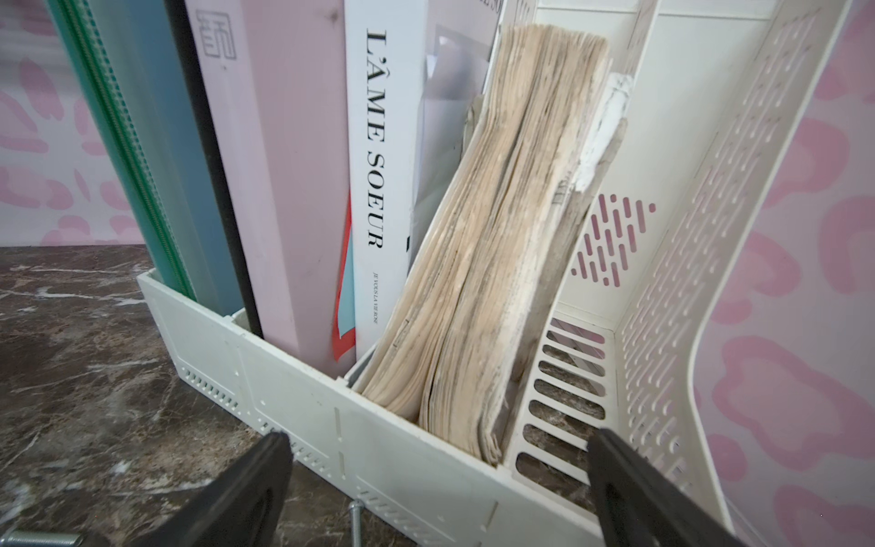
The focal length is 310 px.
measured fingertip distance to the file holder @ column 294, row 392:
0.100 metres
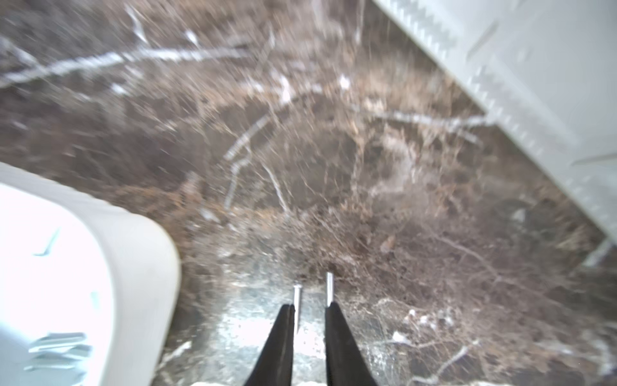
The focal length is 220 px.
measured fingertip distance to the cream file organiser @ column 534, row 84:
0.156 metres
